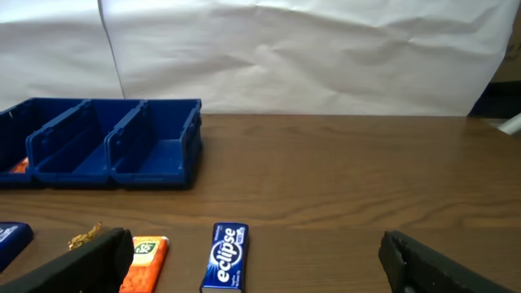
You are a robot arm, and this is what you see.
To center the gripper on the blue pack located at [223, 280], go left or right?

left

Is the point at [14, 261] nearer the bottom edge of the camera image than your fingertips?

yes

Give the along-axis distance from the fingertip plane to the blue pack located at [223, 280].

about 7.9 centimeters

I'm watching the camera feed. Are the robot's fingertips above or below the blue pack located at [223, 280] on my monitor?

above

